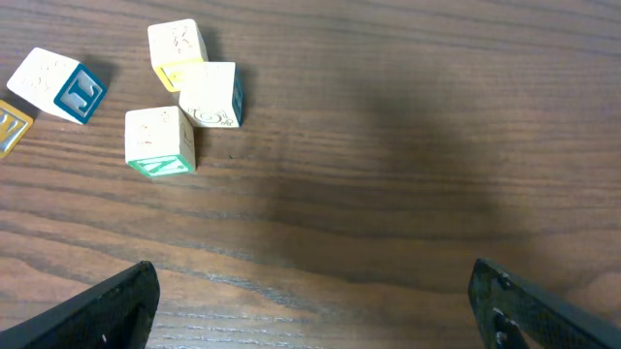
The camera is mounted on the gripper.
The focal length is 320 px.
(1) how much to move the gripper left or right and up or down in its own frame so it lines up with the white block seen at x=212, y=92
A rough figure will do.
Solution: You'd move 6 centimeters left and 4 centimeters up.
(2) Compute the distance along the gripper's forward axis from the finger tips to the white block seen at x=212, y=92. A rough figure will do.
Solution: About 11 centimeters.
